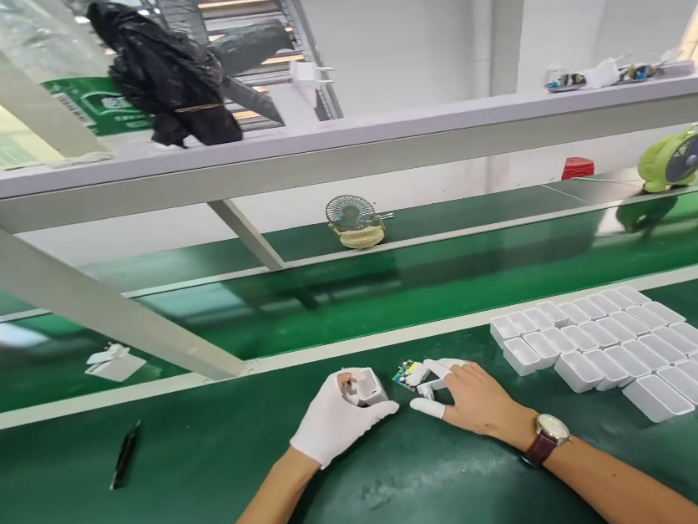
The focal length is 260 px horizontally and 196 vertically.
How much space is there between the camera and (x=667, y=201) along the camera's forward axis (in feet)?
2.56

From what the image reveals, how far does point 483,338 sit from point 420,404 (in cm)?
20.0

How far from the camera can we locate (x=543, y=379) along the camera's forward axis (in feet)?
1.12

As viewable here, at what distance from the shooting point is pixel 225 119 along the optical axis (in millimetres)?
344

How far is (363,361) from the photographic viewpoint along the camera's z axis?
0.50 meters

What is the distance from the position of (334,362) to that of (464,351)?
255mm

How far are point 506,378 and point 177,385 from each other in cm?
60.3

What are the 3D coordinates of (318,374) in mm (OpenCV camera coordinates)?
(-52, 279, 509)

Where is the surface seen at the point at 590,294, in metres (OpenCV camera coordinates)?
(0.461, 0.084, 0.398)

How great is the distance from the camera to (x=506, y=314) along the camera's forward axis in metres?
0.42

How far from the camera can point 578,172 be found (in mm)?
1795

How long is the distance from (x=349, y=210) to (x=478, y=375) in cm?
71.6

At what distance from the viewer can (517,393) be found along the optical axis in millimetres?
344

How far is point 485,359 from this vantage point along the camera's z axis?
405 millimetres

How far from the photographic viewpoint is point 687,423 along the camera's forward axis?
22.3 cm

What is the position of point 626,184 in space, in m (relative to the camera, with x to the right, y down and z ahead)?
(1.302, -0.499, 0.960)
